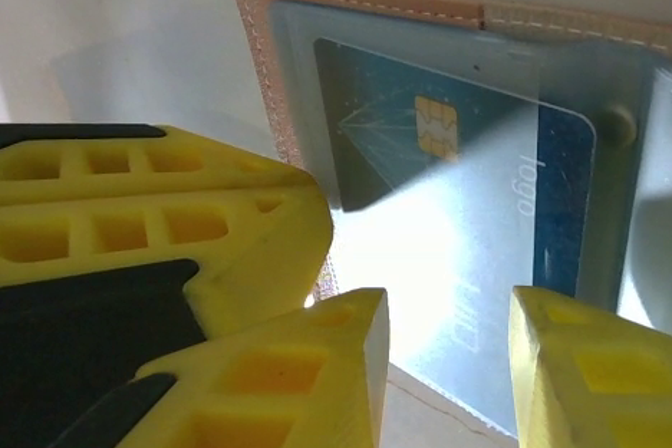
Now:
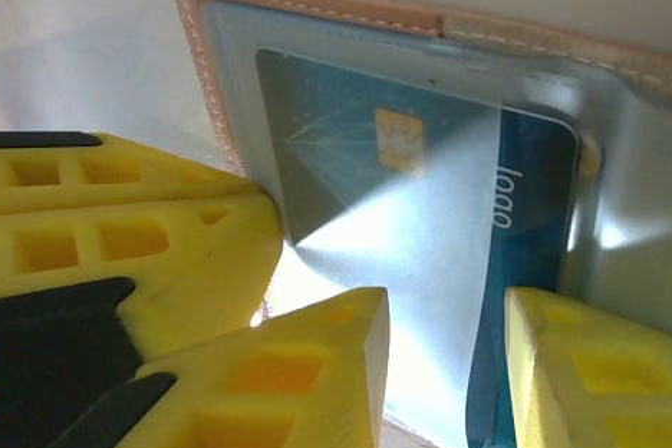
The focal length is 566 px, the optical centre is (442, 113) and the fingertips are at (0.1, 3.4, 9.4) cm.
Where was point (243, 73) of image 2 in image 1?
[301, 63]
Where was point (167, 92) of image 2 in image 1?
[234, 84]
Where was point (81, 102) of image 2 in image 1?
[157, 93]
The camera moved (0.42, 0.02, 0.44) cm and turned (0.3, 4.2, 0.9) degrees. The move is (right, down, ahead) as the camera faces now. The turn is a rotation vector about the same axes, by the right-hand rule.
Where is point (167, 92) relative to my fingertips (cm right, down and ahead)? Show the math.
In image 1: (234, 84)
Lens distortion: small, but the parallax is too slight for a reliable depth
Depth ≈ 13.7 cm
Right of the camera = (x - centre x) × depth / focal length = (167 - 442) × 13.7 / 566 = -6.7 cm
Down from the camera = (y - centre y) × depth / focal length = (92 - 113) × 13.7 / 566 = -0.5 cm
From the fingertips = (right, down, depth) - fingertips = (-6.7, -0.5, 13.7) - (0.1, 3.4, 9.4) = (-6.8, -3.9, 4.3) cm
Is that point where the fingertips would close? no
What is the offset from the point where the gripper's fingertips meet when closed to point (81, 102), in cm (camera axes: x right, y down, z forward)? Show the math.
In image 1: (157, 93)
Lens distortion: small, but the parallax is too slight for a reliable depth
Depth ≈ 16.7 cm
Right of the camera ≈ -10.8 cm
Down from the camera ≈ -0.3 cm
From the fingertips = (right, down, depth) - fingertips = (-10.8, -0.3, 16.7) - (0.1, 3.4, 9.4) = (-10.9, -3.7, 7.3) cm
Is that point where the fingertips would close? no
